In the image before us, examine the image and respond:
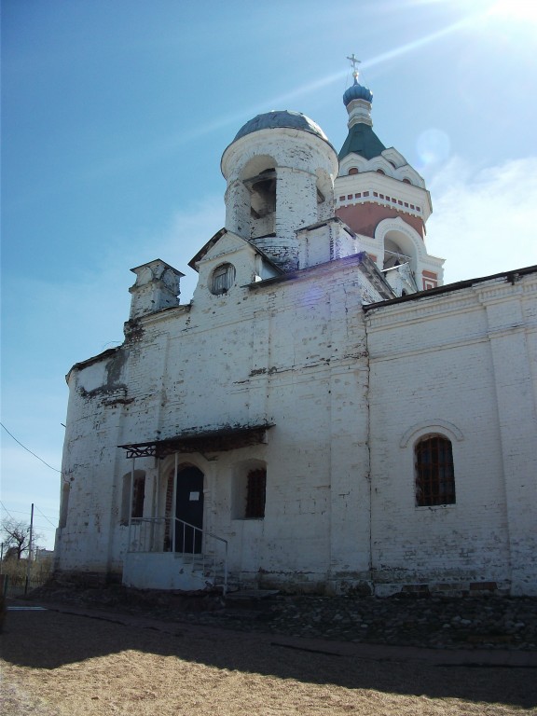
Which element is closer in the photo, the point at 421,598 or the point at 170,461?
the point at 421,598

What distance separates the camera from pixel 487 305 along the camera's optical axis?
12.1 metres

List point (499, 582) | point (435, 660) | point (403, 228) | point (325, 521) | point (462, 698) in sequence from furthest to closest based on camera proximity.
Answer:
point (403, 228)
point (325, 521)
point (499, 582)
point (435, 660)
point (462, 698)

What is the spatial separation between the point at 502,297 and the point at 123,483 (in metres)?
10.4

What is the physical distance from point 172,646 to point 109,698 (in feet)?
9.06

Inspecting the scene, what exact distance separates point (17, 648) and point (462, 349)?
29.4ft

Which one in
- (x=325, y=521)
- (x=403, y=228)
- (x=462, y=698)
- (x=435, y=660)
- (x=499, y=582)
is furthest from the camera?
(x=403, y=228)

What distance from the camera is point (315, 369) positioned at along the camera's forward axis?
1373 cm

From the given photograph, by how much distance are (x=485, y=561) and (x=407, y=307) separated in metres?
5.05

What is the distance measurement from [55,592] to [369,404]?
9.24m

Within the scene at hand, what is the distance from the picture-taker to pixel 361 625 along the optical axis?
32.5 feet

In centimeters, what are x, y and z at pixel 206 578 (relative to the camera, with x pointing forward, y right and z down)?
(1273, -125, 443)

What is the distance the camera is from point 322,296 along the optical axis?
1435cm

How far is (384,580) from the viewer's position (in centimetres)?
1163

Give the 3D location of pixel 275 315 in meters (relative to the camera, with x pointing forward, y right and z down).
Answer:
(14.95, 0.16, -1.00)

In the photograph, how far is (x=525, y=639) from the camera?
8.45 m

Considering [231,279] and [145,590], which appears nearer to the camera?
[145,590]

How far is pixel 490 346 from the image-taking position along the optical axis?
38.8 ft

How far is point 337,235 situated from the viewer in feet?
49.6

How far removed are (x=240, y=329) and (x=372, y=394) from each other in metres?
4.04

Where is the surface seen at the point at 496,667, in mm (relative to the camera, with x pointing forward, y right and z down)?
(7105, 2554, 3473)

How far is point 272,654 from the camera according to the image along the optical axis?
311 inches
